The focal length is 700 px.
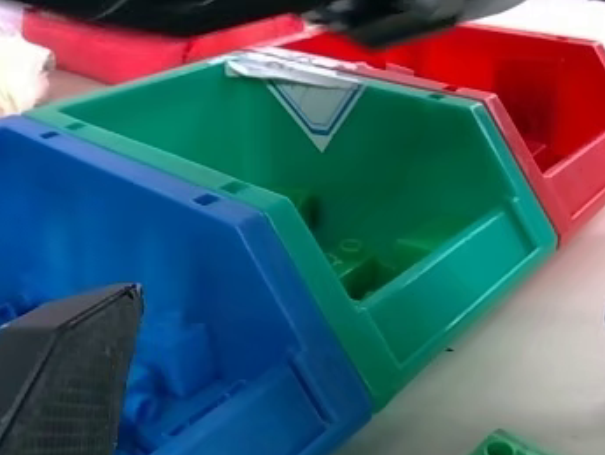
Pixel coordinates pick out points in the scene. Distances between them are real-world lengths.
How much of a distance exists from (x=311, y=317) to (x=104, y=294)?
97mm

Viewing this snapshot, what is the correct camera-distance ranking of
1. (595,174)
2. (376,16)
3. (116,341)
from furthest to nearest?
1. (595,174)
2. (376,16)
3. (116,341)

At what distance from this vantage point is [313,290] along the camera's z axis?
18.8 centimetres

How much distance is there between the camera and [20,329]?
77 millimetres

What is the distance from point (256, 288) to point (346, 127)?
0.139m

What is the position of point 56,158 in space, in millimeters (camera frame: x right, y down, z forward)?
(-82, -23, 236)

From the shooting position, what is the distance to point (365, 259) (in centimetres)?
27.0

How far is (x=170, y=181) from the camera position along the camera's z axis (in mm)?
207

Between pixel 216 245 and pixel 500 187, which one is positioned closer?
pixel 216 245

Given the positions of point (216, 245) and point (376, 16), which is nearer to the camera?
point (376, 16)

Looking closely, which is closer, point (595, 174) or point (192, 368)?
point (192, 368)

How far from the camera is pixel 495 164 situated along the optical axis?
0.261 m

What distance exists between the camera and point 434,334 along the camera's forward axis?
0.702ft

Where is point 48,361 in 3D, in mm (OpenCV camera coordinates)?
(-26, 14, 71)

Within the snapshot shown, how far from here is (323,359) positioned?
0.598 ft

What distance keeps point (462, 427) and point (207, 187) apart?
0.111 meters

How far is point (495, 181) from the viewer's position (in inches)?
10.34

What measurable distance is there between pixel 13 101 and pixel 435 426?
40.0cm

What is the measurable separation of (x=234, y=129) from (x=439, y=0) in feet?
0.618

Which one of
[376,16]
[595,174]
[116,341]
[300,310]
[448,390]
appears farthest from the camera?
[595,174]

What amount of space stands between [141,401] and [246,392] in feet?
0.153

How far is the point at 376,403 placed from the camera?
189 mm

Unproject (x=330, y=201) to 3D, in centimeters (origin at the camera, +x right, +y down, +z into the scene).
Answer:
(1.3, -1.2, 32.1)
